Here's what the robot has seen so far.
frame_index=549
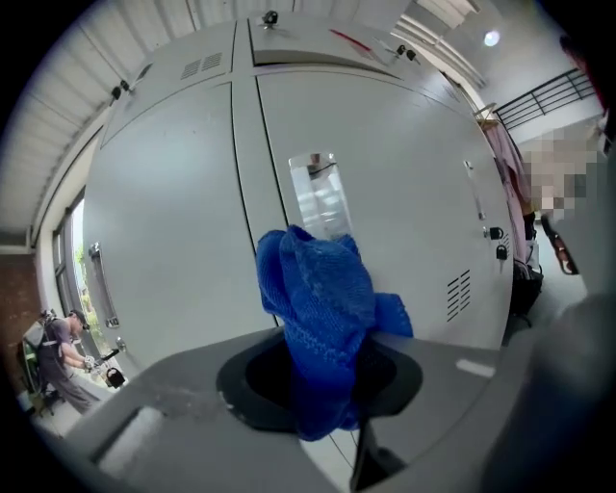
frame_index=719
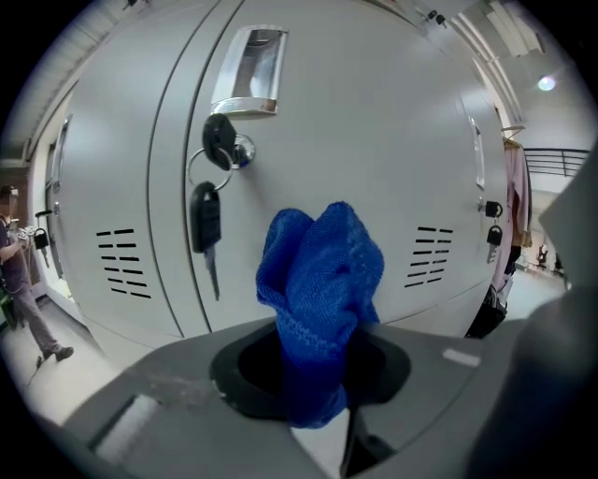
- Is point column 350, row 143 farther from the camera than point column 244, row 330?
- yes
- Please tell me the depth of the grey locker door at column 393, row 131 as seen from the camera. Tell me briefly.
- Roughly 18.1cm from the viewpoint.
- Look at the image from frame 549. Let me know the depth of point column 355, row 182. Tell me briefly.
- About 12.4cm from the camera.
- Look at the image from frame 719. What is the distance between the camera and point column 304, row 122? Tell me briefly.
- I'd say 16.8cm.
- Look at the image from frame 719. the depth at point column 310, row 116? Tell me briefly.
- Point column 310, row 116 sits about 16.6cm away.
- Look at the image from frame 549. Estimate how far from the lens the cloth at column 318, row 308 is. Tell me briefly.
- 6.7cm.
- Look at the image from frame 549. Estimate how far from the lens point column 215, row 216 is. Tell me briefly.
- Somewhere near 10.7cm.
